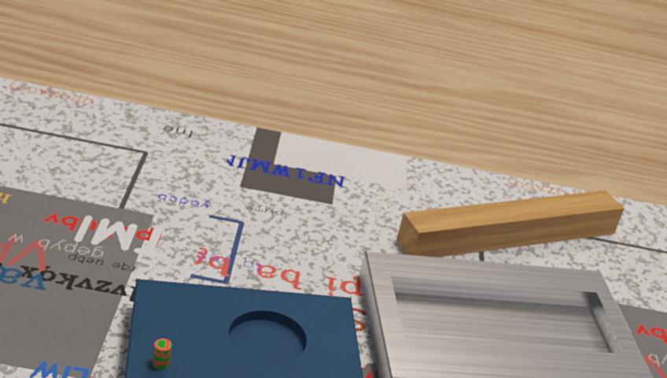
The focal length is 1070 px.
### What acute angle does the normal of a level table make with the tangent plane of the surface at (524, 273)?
90°

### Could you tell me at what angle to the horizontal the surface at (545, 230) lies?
90°

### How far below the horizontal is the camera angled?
32°

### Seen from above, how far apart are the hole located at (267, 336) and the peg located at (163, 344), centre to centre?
3 cm

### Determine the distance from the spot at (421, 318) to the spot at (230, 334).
6 cm

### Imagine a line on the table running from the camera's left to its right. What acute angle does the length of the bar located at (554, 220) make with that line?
24°

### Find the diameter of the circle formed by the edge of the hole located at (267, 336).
2 cm

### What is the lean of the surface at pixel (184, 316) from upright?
90°

